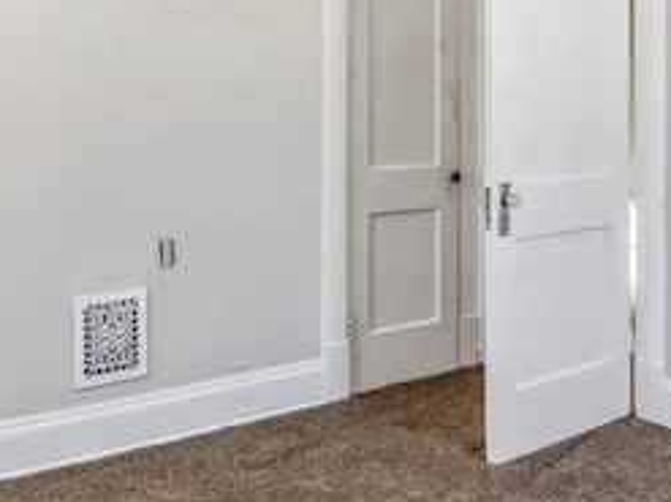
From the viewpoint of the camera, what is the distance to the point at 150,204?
119 inches

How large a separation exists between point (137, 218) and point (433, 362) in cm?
161

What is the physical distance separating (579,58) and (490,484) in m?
1.51

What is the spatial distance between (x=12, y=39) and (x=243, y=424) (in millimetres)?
1660

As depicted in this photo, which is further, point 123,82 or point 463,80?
point 463,80

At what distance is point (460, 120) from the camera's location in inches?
151

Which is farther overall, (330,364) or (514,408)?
(330,364)

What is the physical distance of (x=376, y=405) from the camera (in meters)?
3.54

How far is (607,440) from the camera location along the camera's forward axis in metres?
3.15

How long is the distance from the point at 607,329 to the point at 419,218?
95cm

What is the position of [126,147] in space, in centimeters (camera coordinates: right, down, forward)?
(-75, -38, 295)

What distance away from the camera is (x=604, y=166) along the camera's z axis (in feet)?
10.3

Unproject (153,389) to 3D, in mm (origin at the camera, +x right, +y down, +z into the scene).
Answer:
(-664, 488, 3129)

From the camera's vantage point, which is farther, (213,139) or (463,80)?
(463,80)

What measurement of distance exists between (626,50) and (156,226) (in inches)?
74.6

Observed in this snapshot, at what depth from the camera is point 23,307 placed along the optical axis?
9.27ft

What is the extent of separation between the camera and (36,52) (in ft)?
8.93

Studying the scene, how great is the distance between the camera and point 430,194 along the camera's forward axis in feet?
12.4

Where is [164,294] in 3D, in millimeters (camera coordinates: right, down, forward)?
(-630, 147, 3112)

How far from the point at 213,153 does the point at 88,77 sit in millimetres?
557

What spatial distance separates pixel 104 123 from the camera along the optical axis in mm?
2892
